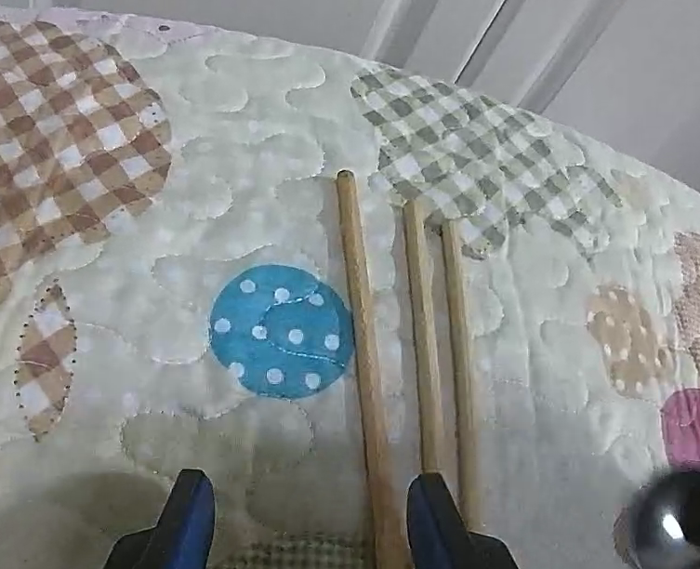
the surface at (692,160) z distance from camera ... 63 cm
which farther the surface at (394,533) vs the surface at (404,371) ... the surface at (404,371)
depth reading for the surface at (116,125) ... 17 cm
